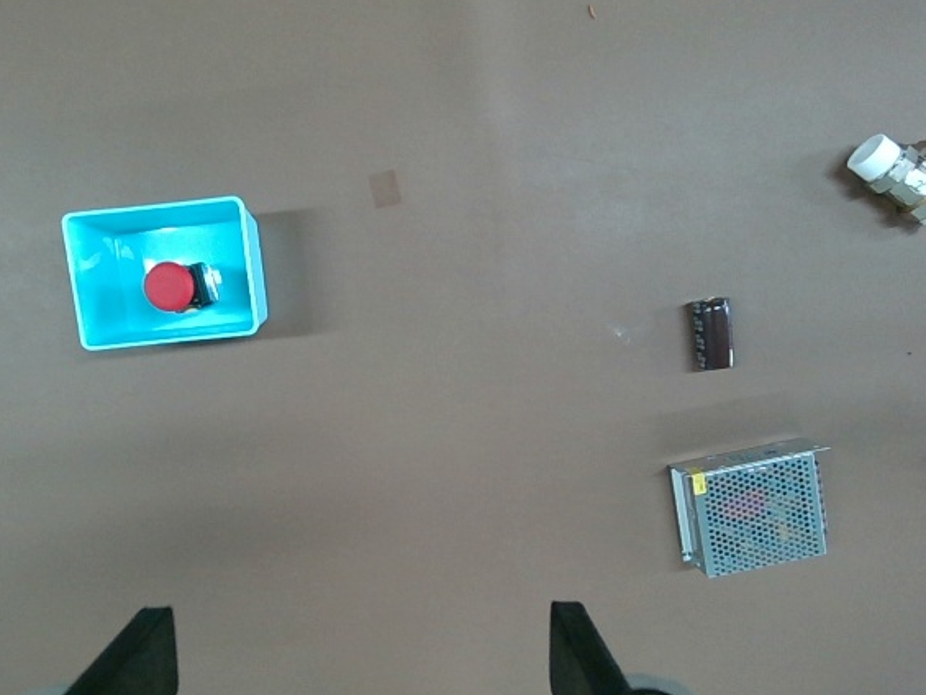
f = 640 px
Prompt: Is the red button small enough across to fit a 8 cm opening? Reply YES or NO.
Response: YES

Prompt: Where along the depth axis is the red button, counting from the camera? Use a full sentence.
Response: The red button is at a depth of 49 cm.

